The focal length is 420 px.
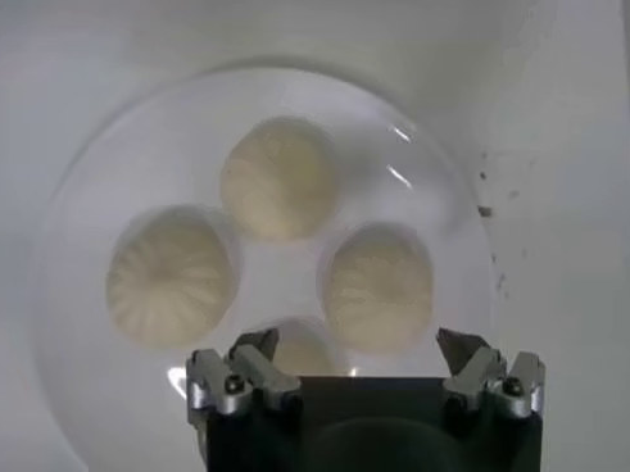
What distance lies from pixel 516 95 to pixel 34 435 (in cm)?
42.6

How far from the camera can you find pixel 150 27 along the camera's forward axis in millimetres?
306

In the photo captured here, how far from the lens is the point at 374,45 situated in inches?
12.61

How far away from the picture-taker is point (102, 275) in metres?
0.288

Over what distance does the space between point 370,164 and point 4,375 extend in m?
0.282

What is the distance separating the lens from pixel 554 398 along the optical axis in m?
0.318

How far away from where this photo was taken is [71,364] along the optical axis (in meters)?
0.285

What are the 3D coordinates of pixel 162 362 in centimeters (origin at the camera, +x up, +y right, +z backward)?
(-8.6, -10.3, -29.0)

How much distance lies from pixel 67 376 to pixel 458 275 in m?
0.274

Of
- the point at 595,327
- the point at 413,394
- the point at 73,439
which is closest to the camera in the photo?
the point at 413,394

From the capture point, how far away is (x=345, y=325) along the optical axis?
11.90 inches

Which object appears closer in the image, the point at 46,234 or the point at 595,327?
the point at 46,234

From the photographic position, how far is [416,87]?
1.055 ft

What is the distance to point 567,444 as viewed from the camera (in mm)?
317

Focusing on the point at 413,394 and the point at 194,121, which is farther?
the point at 194,121

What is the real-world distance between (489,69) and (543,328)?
211mm

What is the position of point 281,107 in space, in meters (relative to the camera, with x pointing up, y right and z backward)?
(0.089, -0.023, -0.291)

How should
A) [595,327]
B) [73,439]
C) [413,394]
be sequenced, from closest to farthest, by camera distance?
[413,394]
[73,439]
[595,327]

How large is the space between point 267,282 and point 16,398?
179mm

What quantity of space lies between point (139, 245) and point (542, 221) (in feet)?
0.994

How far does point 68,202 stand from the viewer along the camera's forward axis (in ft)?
0.924

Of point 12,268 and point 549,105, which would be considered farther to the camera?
point 549,105

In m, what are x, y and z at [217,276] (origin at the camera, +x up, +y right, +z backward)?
(-0.028, -0.067, -0.296)
